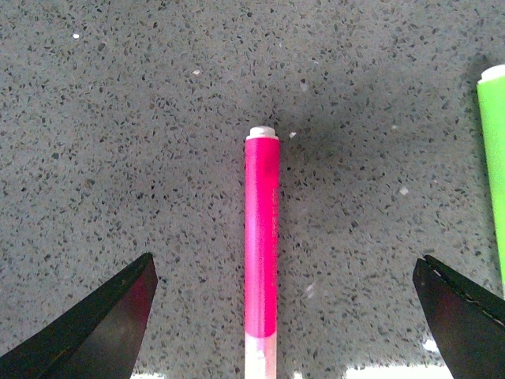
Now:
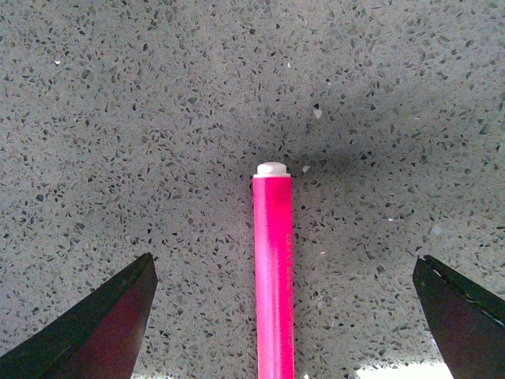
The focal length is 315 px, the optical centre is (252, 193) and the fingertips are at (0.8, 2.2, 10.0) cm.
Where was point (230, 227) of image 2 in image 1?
[225, 184]
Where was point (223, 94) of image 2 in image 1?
[222, 68]
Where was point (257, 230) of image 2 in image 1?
[248, 187]
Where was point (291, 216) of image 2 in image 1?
[278, 176]
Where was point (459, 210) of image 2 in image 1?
[423, 174]
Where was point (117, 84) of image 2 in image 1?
[129, 56]
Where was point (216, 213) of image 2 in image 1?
[212, 172]
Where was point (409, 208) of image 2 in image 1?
[380, 171]
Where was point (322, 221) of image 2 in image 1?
[305, 181]
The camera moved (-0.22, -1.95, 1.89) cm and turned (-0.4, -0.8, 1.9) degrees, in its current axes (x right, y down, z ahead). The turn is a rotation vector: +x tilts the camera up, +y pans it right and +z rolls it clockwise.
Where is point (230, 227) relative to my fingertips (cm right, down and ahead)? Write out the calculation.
Match in image 1: (225, 184)
Lens distortion: small
Corrected for the turn = (225, 184) rotated by (0.4, 0.8, -1.9) degrees = (229, 183)
Parallax in y = 183 - 227 = -44 px
Pixels from centre = 183 - 193 = -10 px
Depth = (focal length * move down - pixels from centre * move ahead) / parallax = (315 * (-1.95) - (-10) * 1.89) / (-44) = (-614.25 - (-18.9)) / (-44) = -595.35 / (-44) = 13.5 cm
Right of the camera = (x - centre x) * depth / focal length = (230 - 252) * 13.5 / 315 = -0.9 cm
Down from the camera = (y - centre y) * depth / focal length = (227 - 193) * 13.5 / 315 = 1.5 cm
From the fingertips = (right, down, depth) - fingertips = (-0.9, 1.5, 13.5) - (0.8, 2.2, 10.0) = (-1.7, -0.7, 3.5) cm
Between the fingers? no
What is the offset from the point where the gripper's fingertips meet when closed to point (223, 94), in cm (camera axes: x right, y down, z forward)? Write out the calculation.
Match in image 1: (222, 68)
Lens distortion: small
Corrected for the turn = (222, 68) rotated by (0.4, 0.8, -1.9) degrees = (222, 67)
Parallax in y = 67 - 94 = -27 px
Pixels from centre = 67 - 193 = -126 px
Depth = (focal length * move down - pixels from centre * move ahead) / parallax = (315 * (-1.95) - (-126) * 1.89) / (-27) = (-614.25 - (-238.14)) / (-27) = -376.11 / (-27) = 13.9 cm
Right of the camera = (x - centre x) * depth / focal length = (223 - 252) * 13.9 / 315 = -1.3 cm
Down from the camera = (y - centre y) * depth / focal length = (94 - 193) * 13.9 / 315 = -4.4 cm
From the fingertips = (right, down, depth) - fingertips = (-1.3, -4.4, 13.9) - (0.8, 2.2, 10.0) = (-2.1, -6.6, 3.9) cm
Between the fingers? no
